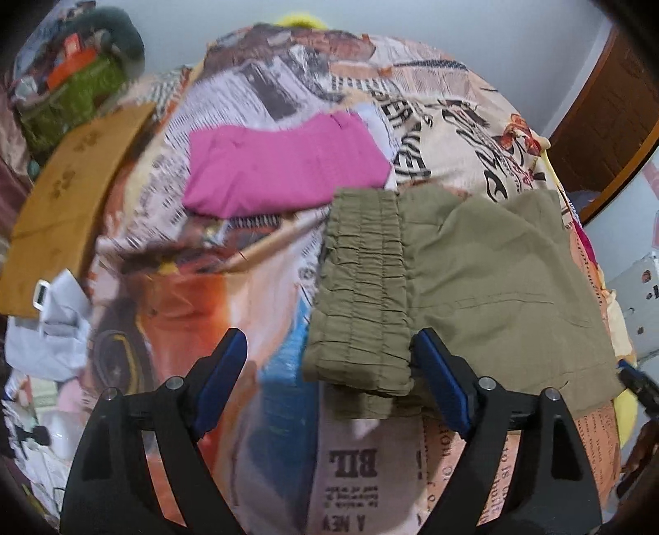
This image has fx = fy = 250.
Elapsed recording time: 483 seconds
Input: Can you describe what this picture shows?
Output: Two black gripper arms with blue pads reach over a bed where folded clothes lie on a patterned cover, with assorted household items off to the left.
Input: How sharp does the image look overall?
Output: Somewhat soft and slightly blurry
Input: Where along the depth axis is the printed bedspread at (350, 465), counting from the camera? A rough figure will do. Reply in plain English.
Output: The scene depth at the printed bedspread at (350, 465) is 11 cm.
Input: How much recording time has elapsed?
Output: 483 seconds
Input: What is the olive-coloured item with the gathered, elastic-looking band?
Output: It is a folded piece of clothing, apparently a pair of shorts or trousers.
